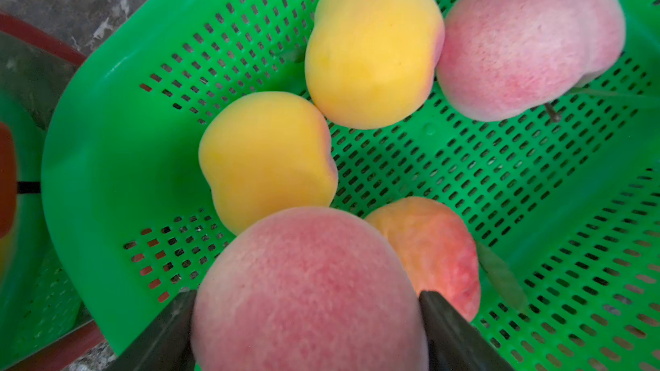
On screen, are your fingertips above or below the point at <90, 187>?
below

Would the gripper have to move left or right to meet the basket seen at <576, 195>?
right

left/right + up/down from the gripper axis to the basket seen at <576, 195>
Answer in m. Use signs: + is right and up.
0.184, -0.023

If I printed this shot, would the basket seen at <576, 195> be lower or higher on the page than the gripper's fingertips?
higher

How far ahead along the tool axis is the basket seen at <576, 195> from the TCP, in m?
0.090

